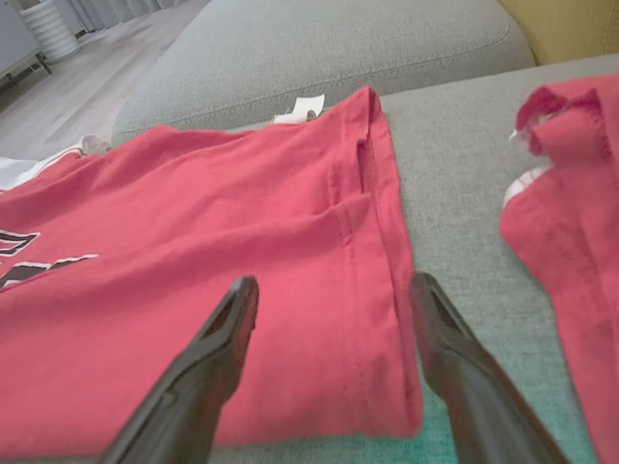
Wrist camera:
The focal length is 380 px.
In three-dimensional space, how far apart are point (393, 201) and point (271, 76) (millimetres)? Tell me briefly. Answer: That's roughly 340 millimeters.
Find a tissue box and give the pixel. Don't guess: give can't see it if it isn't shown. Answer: can't see it
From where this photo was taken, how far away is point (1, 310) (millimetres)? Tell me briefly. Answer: It's roughly 171 millimeters from the lens.
